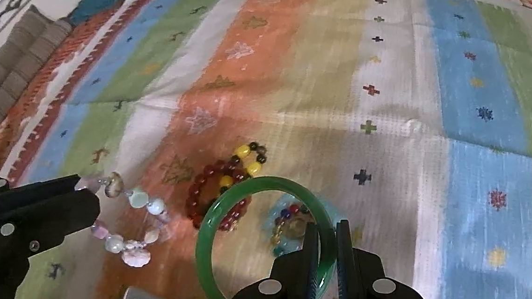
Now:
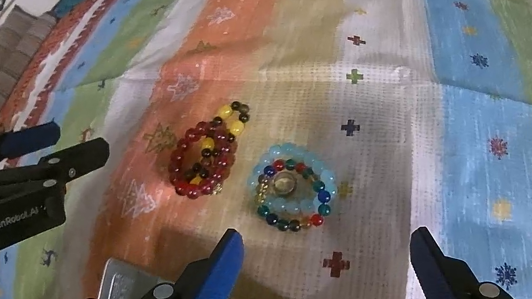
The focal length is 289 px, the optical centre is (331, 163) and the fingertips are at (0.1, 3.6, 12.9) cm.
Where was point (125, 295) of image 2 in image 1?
out of view
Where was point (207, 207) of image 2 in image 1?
[222, 242]
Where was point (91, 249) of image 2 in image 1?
[103, 272]
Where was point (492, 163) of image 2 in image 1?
[491, 215]
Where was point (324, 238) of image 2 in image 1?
[333, 279]
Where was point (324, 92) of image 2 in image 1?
[339, 141]
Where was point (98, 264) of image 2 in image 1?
[109, 286]
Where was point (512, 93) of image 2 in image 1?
[513, 146]
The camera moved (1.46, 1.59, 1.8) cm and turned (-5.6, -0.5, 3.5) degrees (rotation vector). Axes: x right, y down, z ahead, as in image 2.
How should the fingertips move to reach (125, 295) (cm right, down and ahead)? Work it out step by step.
Same point in image 1: out of view, so can't triangulate
Depth by eye ≈ 15.4 cm
Right of the camera ≈ -15.0 cm
Down from the camera ≈ 9.7 cm
Offset = (right, down, depth) - fingertips = (-15.0, 9.7, 15.4) - (0.1, 3.6, 12.9) = (-15.1, 6.1, 2.5) cm
Between the fingers? no
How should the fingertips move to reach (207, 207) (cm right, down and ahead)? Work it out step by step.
Same point in image 1: (222, 242)
Lens distortion: too large to triangulate
Depth by eye ≈ 22.9 cm
Right of the camera ≈ -10.6 cm
Down from the camera ≈ 3.7 cm
Offset = (right, down, depth) - fingertips = (-10.6, 3.7, 22.9) - (0.1, 3.6, 12.9) = (-10.7, 0.1, 10.0) cm
Between the fingers? no
